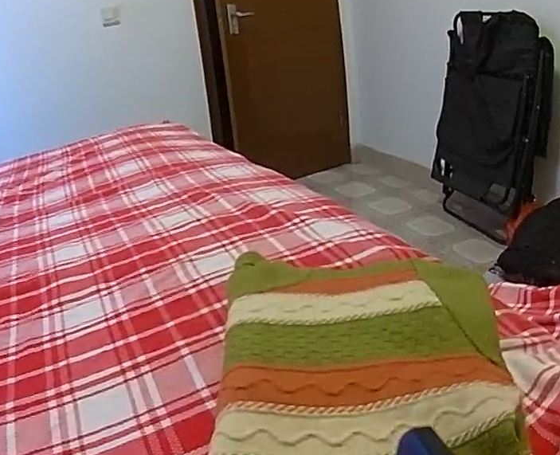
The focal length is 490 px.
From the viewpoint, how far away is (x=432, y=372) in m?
0.312

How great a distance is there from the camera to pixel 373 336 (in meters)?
0.358

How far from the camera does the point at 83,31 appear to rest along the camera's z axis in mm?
2124

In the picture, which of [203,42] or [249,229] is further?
[203,42]

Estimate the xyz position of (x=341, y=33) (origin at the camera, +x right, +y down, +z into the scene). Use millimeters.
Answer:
(401, -1162, 2769)

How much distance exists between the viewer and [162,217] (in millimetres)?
722

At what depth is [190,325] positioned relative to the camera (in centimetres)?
45.9

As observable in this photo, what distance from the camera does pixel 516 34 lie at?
1676 mm

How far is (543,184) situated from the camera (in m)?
1.886

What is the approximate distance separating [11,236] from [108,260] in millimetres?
248

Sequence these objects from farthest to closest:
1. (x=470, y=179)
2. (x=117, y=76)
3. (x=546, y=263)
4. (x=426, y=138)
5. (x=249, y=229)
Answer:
(x=426, y=138), (x=117, y=76), (x=470, y=179), (x=546, y=263), (x=249, y=229)

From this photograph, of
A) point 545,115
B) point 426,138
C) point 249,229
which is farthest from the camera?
point 426,138

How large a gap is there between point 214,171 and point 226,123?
67.59 inches

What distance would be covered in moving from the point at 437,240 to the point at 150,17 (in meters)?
1.733

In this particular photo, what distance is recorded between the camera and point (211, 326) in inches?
17.96

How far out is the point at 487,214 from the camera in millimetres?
2012

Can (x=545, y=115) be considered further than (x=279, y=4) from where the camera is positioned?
No

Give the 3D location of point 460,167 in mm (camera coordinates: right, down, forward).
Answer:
(809, -279, 2073)

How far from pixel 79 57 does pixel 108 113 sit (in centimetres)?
32.8

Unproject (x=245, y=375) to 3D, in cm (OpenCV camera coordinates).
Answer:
(-2.2, 10.0, 31.9)

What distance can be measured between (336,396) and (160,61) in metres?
2.367

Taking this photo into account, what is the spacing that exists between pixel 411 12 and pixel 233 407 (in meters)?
2.493

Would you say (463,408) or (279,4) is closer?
(463,408)
